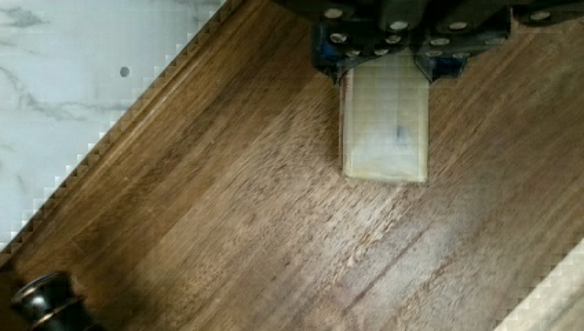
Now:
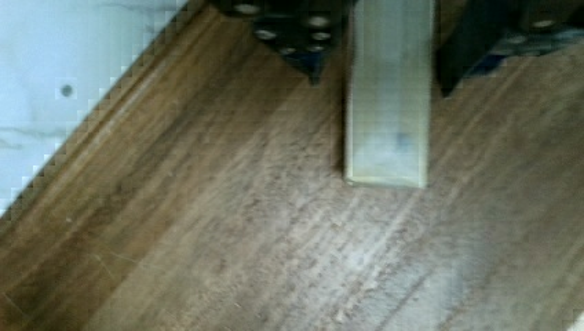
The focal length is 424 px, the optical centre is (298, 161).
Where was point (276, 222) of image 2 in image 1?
[299, 183]
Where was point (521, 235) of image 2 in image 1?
[508, 197]
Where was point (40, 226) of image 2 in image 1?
[103, 183]
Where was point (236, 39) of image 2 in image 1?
[269, 28]
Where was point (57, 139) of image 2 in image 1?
[116, 112]
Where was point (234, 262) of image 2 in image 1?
[263, 216]
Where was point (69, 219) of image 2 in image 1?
[126, 178]
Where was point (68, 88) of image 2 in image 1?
[125, 70]
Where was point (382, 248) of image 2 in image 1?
[388, 206]
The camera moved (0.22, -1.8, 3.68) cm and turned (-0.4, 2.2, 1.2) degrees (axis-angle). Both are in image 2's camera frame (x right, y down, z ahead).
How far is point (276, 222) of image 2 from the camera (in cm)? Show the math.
Match in image 1: (299, 183)
Lens distortion: small
Without the rotation = (299, 183) rotated by (0.4, -2.2, -1.2) degrees = (283, 180)
Disparity in y = 180 - 222 = -42 px
Pixels from centre = 180 - 161 = 19 px
Depth = (focal length * move down - pixels from centre * move ahead) / disparity = (424 * (-1.8) - 19 * 3.68) / (-42) = (-763.2 - 69.92) / (-42) = -833.12 / (-42) = 19.8 cm
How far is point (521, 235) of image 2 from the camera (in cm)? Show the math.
Match in image 1: (508, 197)
Lens distortion: small
Without the rotation = (508, 197) rotated by (0.4, -2.2, -1.2) degrees = (489, 189)
Disparity in y = 189 - 235 = -46 px
Pixels from centre = 189 - 161 = 28 px
Depth = (focal length * move down - pixels from centre * move ahead) / disparity = (424 * (-1.8) - 28 * 3.68) / (-46) = (-763.2 - 103.04) / (-46) = -866.24 / (-46) = 18.8 cm
